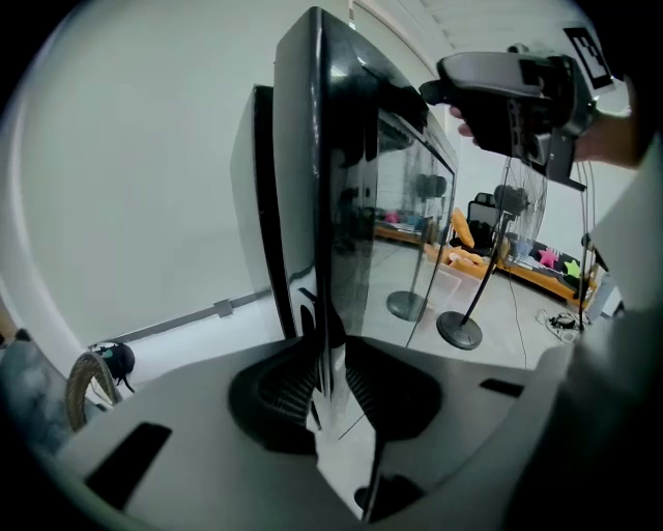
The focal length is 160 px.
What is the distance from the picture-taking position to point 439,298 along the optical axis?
113.3 cm

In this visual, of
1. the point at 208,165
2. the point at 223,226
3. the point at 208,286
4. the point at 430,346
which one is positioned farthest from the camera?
the point at 430,346

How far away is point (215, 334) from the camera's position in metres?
0.61

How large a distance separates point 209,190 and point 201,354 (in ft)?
2.22

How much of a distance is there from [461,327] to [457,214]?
132.9 centimetres

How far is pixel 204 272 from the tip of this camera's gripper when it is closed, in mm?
747

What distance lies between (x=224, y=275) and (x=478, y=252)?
90.84 inches

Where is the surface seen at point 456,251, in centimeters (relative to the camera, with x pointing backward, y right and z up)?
(-146.6, 137.7, 12.9)

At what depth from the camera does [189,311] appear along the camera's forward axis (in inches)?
23.46

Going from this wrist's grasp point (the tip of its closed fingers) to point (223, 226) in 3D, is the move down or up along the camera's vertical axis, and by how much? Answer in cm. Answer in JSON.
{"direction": "up", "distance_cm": 20.1}

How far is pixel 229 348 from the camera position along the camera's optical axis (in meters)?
0.58

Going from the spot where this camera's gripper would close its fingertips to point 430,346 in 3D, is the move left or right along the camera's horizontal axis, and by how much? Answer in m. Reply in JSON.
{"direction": "right", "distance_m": 0.672}

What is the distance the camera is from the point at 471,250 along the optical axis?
4.760 feet

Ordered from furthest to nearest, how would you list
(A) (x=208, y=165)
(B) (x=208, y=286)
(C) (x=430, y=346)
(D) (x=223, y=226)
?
(C) (x=430, y=346) → (B) (x=208, y=286) → (D) (x=223, y=226) → (A) (x=208, y=165)

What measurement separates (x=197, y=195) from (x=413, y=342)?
142.0 cm

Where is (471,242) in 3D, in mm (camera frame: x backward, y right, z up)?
(-1495, 1671, 251)

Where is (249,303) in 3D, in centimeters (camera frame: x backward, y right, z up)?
(-79.0, -45.9, -22.3)

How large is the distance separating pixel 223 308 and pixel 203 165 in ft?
2.18

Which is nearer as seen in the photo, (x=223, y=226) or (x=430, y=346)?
(x=223, y=226)

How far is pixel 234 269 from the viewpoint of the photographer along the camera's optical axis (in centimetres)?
67.0

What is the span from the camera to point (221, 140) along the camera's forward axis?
40.1cm

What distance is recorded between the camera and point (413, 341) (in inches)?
37.56

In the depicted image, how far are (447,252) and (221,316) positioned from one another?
2.10 meters

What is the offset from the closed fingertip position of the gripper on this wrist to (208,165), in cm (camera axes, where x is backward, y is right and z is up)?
(-30.4, -44.6, 40.1)

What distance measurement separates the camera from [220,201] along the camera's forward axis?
49.5 centimetres

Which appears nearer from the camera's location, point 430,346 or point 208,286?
point 208,286
